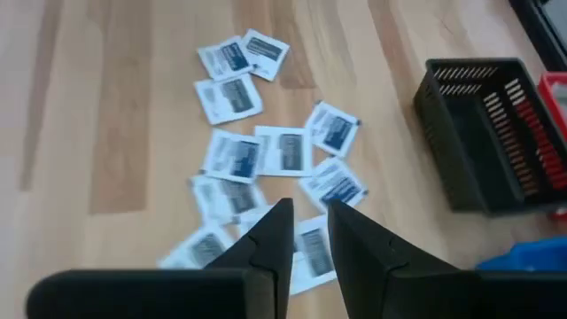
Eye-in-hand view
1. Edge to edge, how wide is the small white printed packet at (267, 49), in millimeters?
Approximately 42 millimeters.
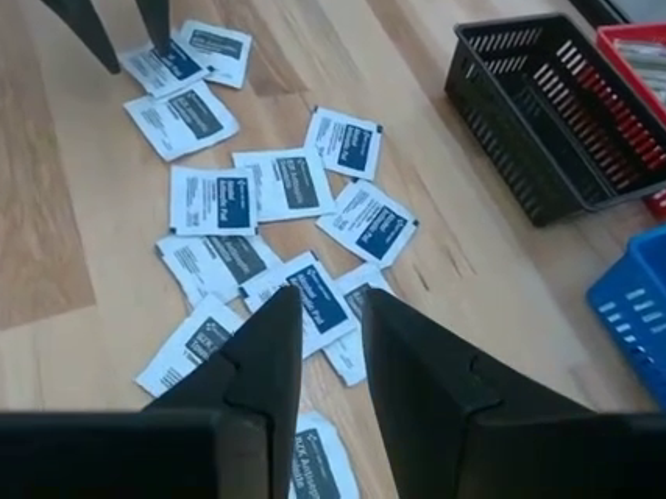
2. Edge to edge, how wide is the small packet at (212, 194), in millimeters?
Approximately 49 millimeters.
